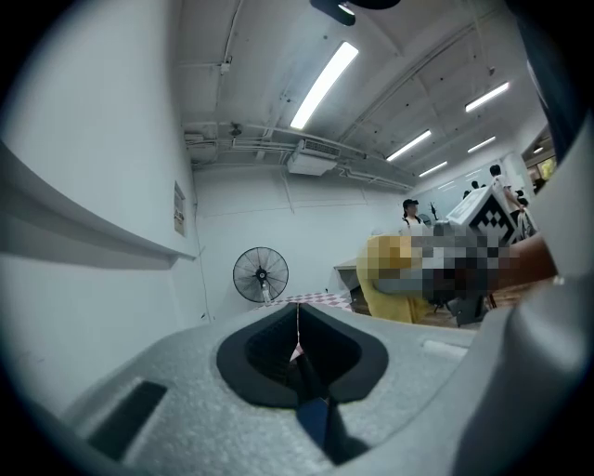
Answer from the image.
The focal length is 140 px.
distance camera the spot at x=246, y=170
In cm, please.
264.3

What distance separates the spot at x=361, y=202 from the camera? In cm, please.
405.3

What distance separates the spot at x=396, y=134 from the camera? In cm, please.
289.8

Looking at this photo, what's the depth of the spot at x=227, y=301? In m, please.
1.990

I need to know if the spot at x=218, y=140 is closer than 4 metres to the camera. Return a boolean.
True

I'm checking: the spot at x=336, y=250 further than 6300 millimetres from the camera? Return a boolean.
False

